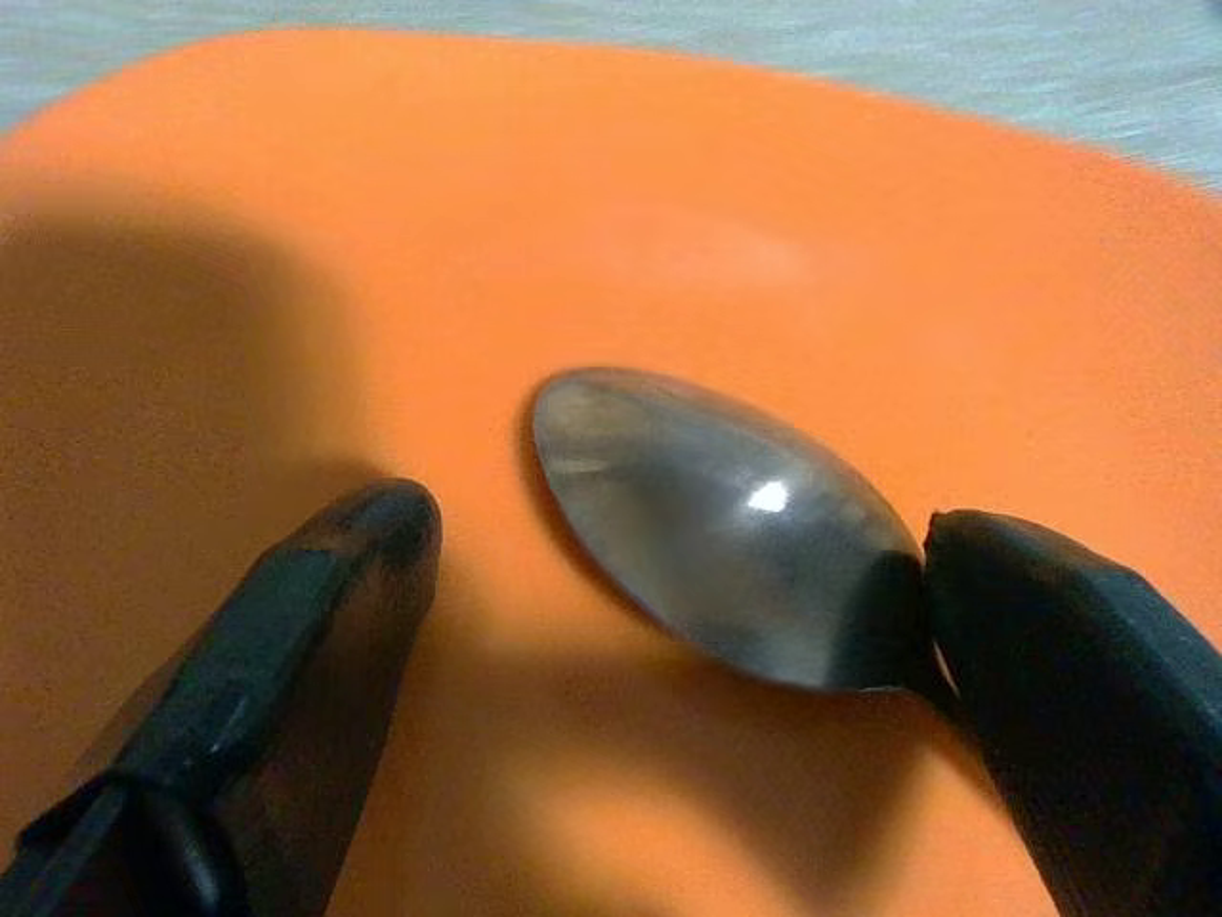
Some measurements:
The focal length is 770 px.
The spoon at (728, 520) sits 4 inches from the camera.
